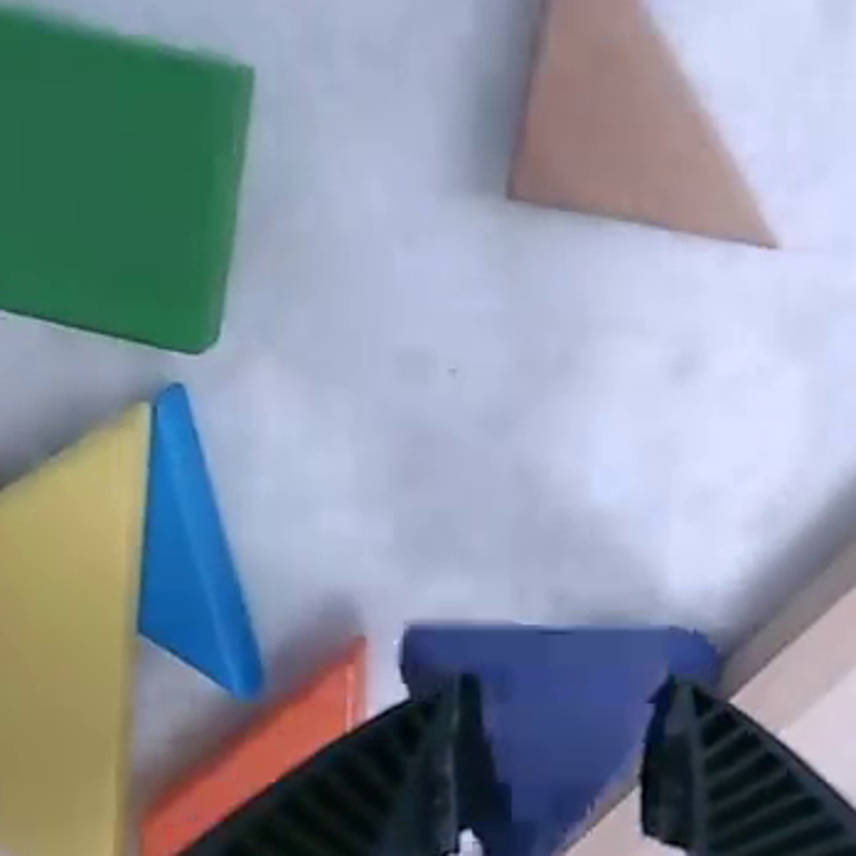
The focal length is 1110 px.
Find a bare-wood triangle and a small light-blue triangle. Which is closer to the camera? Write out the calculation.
Bare-wood triangle: at (626, 129), depth ≈ 12.7 cm
Small light-blue triangle: at (195, 557), depth ≈ 14.9 cm
Compare the depths: 12.7 < 14.9
Closer: bare-wood triangle
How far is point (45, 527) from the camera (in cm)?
14.0
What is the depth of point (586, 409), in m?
0.148
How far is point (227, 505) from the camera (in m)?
0.155
